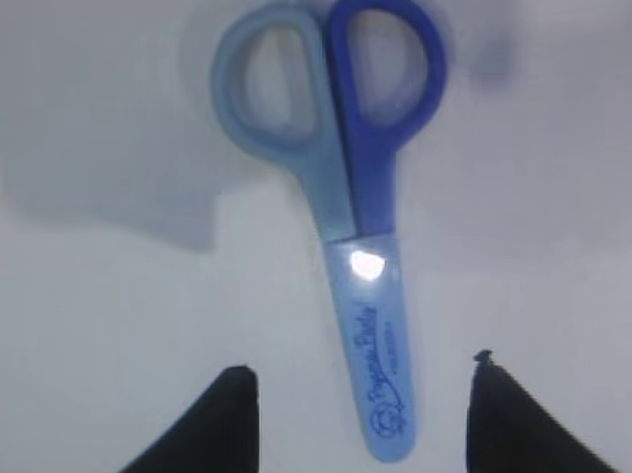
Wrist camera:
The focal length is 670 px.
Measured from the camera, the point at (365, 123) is 6 inches away.
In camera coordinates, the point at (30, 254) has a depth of 6 inches.
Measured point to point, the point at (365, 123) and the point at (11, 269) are 4 inches apart.
